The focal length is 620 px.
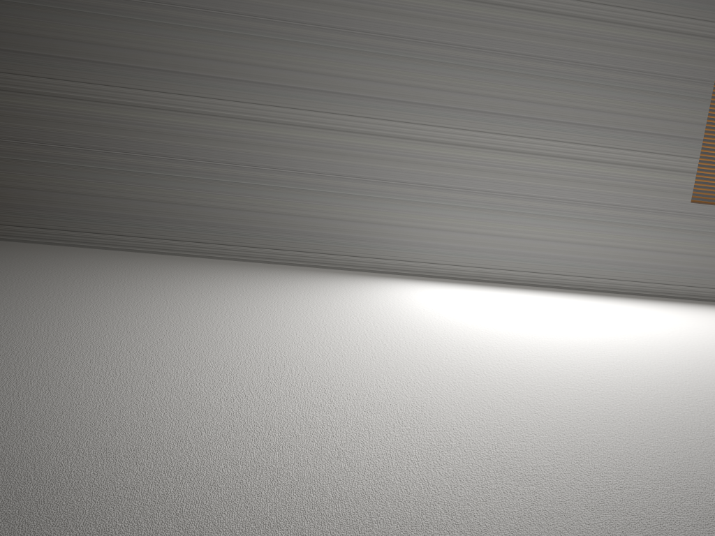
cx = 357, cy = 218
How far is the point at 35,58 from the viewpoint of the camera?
3.47 meters

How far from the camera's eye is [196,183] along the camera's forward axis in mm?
3697

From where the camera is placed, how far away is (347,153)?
3785 millimetres

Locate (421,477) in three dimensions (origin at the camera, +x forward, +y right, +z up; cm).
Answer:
(164, 17, -69)

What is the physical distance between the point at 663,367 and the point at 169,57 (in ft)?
9.97

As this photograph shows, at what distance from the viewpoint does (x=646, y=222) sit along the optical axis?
162 inches

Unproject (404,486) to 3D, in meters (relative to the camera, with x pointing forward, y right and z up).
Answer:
(1.58, 0.12, -0.69)

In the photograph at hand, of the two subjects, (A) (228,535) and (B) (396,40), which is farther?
(B) (396,40)

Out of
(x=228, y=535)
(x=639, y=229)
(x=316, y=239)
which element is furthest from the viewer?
(x=639, y=229)

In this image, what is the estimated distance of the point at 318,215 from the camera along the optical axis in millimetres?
3822

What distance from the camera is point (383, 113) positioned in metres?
3.78

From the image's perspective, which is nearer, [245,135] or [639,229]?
[245,135]

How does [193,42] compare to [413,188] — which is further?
[413,188]

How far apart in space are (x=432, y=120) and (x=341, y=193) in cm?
73

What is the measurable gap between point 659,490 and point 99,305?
222 cm

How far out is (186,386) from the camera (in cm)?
201

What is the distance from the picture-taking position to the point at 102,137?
3586mm

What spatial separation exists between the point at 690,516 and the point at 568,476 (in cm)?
31

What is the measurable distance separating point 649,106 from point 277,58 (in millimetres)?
2393

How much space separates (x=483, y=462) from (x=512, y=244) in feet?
7.93

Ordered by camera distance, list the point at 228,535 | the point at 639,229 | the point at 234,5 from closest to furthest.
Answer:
the point at 228,535 → the point at 234,5 → the point at 639,229

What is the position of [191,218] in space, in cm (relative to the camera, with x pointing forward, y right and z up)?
(372, -100, 0)

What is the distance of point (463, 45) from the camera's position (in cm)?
377
